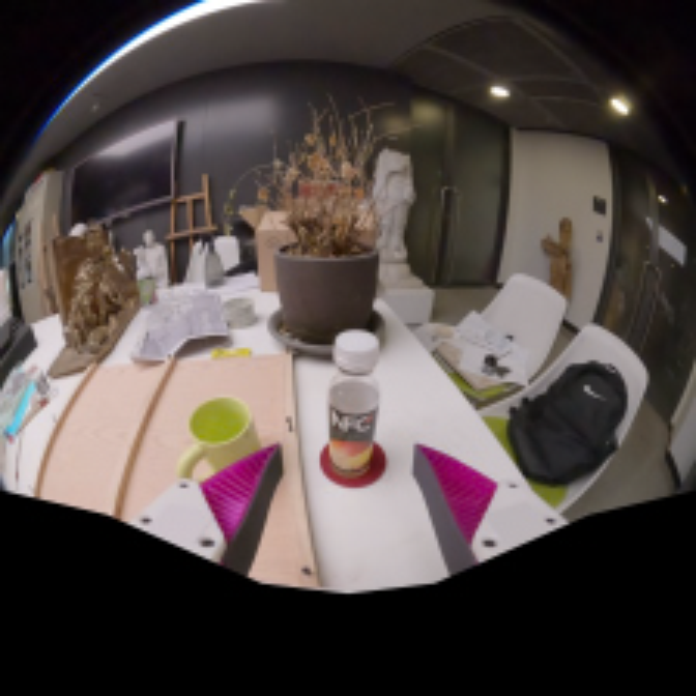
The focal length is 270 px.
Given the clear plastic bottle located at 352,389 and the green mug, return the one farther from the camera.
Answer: green mug
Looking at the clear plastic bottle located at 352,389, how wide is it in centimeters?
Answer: 4.7
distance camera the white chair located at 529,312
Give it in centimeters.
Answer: 105.4
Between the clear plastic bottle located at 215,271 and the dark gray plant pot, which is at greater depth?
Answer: clear plastic bottle
